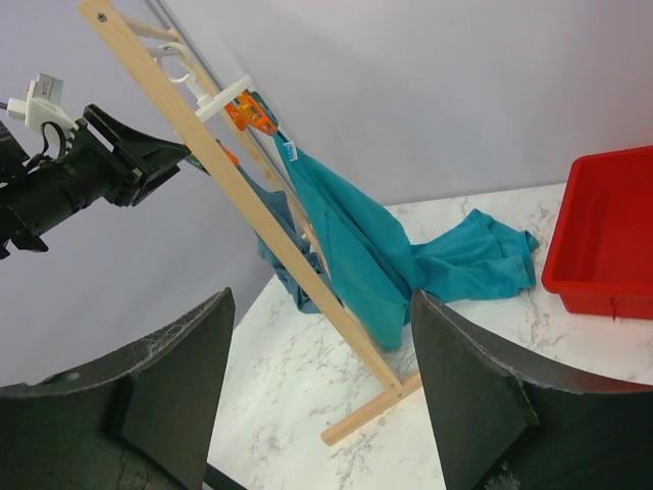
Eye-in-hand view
What's the along-axis gap between the gripper tips and the orange clip at (246,112), in inches? Number only. -> 14.7
Sideways move to line up with the orange clip at (246,112), please. In inches, please. Number only. Use signs: + is left. -> +3.7
